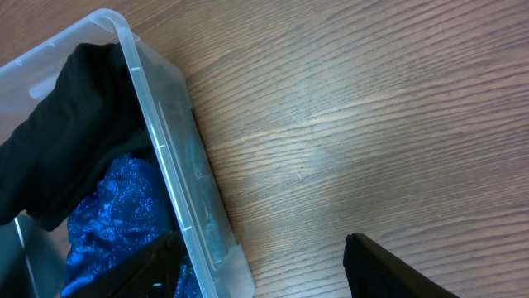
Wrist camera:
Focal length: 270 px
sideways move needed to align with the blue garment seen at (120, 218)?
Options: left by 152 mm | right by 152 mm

left by 152 mm

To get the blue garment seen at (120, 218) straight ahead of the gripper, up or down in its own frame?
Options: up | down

down

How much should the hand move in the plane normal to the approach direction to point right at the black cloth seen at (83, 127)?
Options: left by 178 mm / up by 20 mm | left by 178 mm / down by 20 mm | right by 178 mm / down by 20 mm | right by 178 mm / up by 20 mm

left by 178 mm / down by 20 mm

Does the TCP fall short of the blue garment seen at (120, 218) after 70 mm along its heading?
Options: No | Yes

Yes

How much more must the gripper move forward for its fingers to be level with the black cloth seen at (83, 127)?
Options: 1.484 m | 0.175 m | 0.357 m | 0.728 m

0.175 m

